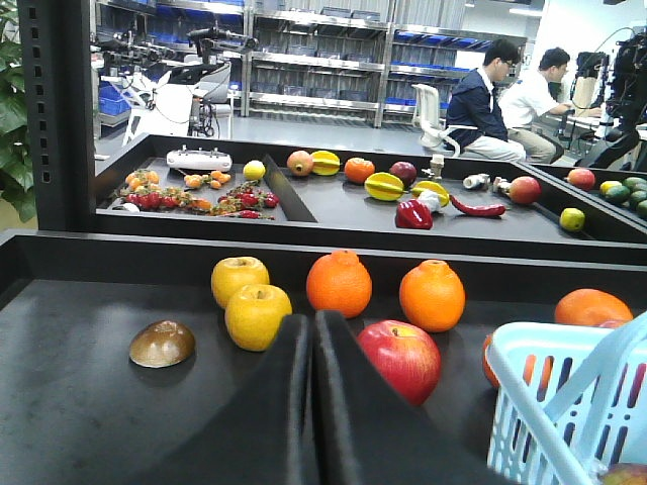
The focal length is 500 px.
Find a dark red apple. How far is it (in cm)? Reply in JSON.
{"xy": [402, 353], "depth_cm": 51.7}
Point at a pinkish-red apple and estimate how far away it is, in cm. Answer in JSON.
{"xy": [580, 177], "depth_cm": 152.8}
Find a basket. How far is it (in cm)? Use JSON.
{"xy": [593, 359], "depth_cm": 29.2}
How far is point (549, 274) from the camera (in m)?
0.816
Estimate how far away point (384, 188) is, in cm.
128.1
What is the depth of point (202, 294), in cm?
74.8
